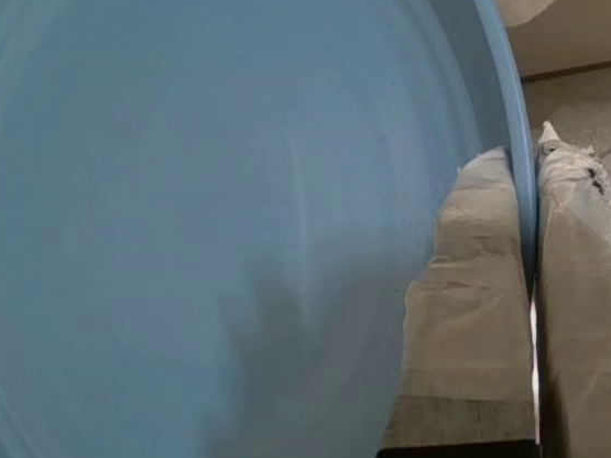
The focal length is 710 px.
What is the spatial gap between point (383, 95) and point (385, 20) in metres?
0.016

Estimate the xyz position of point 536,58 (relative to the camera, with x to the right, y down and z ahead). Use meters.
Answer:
(0.201, -0.149, 0.589)

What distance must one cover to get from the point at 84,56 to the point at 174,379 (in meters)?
0.086

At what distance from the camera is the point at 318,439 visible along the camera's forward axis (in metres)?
0.167

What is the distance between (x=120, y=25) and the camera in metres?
0.190

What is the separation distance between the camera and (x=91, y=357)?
20.2 cm

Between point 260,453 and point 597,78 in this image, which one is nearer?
point 260,453

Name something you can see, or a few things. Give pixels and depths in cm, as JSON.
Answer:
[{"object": "light-blue plate", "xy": [145, 191], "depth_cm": 19.3}]

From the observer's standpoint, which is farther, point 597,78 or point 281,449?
point 597,78

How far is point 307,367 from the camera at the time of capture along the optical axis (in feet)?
0.557

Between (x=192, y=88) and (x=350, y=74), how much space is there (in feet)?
0.146

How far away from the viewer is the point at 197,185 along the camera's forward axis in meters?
0.184

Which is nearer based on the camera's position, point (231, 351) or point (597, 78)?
point (231, 351)

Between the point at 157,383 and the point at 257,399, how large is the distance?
0.097 ft

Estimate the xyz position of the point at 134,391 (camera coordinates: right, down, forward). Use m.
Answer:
(-0.042, 0.041, 0.197)

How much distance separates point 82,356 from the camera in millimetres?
203

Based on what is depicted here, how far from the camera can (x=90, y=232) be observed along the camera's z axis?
202mm

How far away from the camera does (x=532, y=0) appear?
1.133ft
